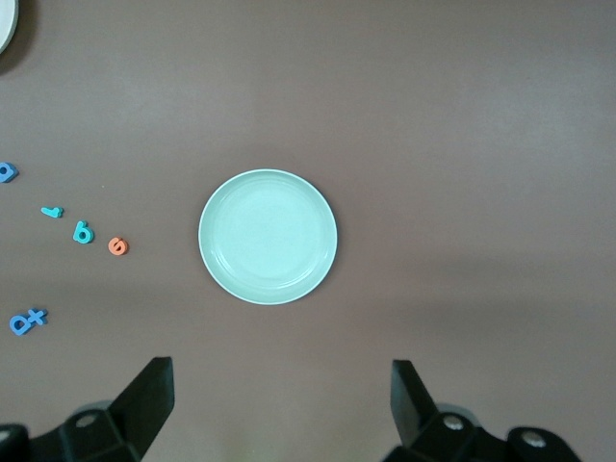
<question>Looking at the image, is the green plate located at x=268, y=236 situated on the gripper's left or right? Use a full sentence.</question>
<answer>To reach the green plate located at x=268, y=236, the hand has to go left.</answer>
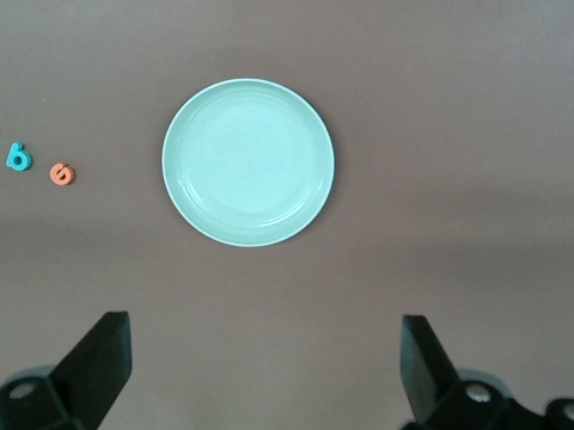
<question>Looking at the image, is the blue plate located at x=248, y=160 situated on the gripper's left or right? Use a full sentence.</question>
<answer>To reach the blue plate located at x=248, y=160, the hand has to go left.</answer>
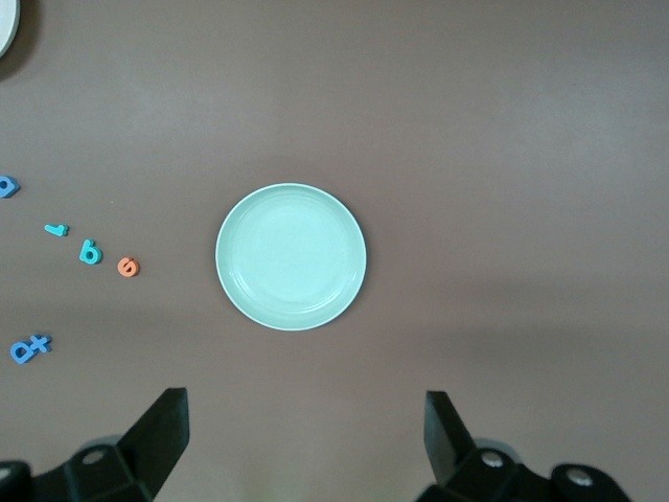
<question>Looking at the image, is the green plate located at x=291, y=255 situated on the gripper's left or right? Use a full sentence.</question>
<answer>To reach the green plate located at x=291, y=255, the hand has to go left.</answer>
